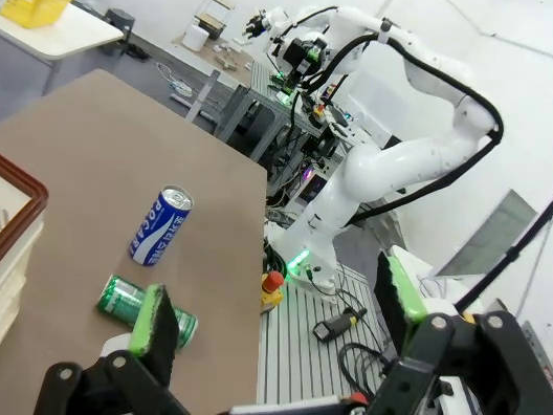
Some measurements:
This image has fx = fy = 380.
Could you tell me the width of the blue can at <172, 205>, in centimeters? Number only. 4.8
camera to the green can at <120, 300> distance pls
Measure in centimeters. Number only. 44.2
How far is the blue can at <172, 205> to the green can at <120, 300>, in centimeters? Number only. 14.7
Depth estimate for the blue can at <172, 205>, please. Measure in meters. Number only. 0.516
